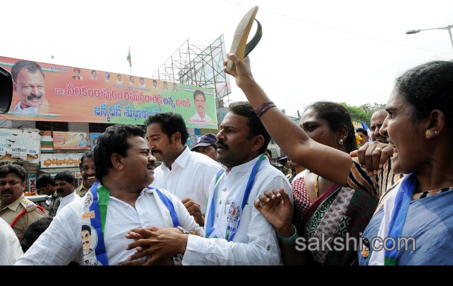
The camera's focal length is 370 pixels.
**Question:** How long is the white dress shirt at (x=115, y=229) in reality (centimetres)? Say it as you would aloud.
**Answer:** seventy centimetres

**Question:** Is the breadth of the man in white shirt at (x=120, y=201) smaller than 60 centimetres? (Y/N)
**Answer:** Y

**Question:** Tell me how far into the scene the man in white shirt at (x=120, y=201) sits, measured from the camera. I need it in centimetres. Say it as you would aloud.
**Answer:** one hundred fifty-nine centimetres

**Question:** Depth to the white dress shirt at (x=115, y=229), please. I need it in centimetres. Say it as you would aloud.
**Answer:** one hundred fifty centimetres

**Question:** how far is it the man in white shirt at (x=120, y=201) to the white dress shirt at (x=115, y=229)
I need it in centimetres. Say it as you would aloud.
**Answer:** thirteen centimetres

